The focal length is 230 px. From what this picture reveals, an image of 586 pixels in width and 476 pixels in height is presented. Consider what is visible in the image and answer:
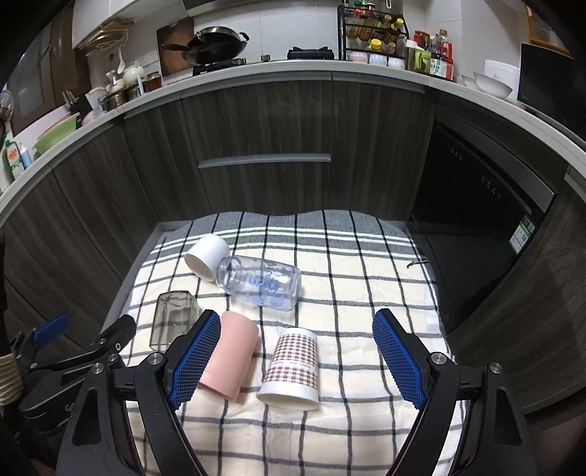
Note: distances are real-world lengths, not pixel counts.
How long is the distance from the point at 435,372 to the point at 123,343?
0.590ft

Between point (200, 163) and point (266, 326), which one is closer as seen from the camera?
point (266, 326)

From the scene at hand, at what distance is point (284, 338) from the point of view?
0.259 meters

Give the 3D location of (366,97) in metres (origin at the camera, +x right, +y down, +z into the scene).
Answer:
(0.250, -0.557, 0.644)

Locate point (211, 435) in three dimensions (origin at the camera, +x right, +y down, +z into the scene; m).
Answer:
(-0.109, 0.236, 0.203)

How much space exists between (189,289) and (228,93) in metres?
0.721

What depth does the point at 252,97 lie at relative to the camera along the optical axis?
2.210 feet

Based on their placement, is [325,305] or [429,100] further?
[429,100]

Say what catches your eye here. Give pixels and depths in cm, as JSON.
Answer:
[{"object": "checked cloth", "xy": [366, 293], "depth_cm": 35.0}]

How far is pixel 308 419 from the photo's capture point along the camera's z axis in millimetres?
223

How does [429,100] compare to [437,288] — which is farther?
[429,100]

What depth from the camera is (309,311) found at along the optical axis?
337 millimetres

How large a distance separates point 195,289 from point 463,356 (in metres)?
0.735

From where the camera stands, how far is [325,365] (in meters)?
0.275

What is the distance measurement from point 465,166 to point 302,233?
0.540 m

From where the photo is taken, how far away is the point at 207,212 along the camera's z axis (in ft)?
3.603

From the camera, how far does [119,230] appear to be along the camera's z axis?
0.825 m

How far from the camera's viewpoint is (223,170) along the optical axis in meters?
0.912
